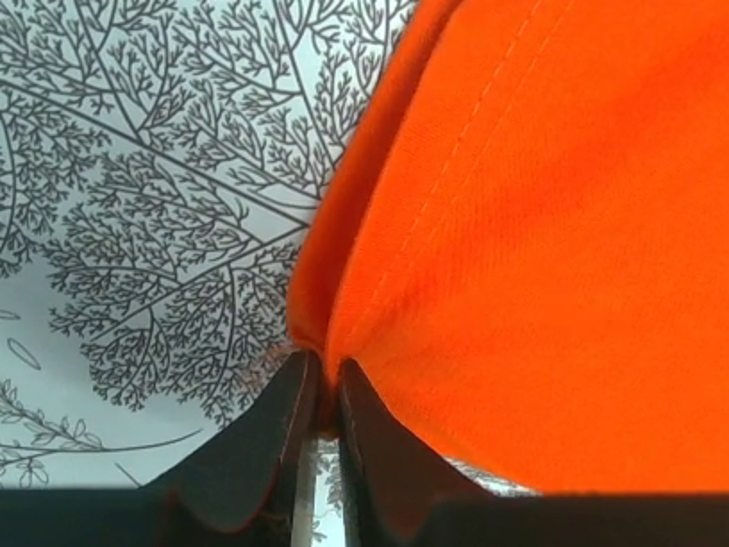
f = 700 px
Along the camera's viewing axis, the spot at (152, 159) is 5 inches out.
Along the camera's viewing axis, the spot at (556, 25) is 5 inches out.
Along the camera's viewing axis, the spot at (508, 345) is 6 inches out.
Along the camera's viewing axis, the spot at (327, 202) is 5 inches out.
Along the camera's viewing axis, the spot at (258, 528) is 3 inches out.
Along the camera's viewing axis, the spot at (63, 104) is 5 inches out.
